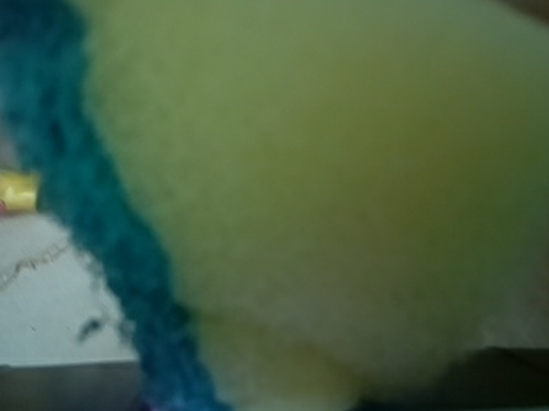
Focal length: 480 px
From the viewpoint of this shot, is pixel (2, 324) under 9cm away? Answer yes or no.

no

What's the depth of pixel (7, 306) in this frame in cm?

15.2cm

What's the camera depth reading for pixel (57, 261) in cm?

15.7cm

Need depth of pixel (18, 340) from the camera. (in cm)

15.1cm

